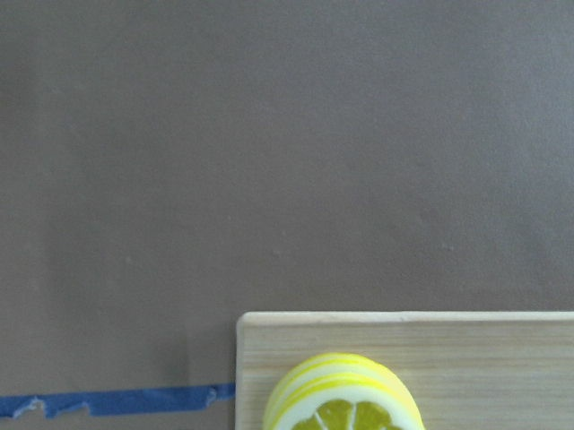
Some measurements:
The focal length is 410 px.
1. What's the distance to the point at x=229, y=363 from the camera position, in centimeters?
~17.8 cm
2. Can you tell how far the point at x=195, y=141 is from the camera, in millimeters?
~192 mm
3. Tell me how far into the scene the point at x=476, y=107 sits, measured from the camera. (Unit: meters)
~0.191 m
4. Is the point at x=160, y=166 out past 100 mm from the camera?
yep
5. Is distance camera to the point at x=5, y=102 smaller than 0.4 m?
yep
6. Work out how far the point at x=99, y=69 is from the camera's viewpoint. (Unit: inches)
~7.8 in
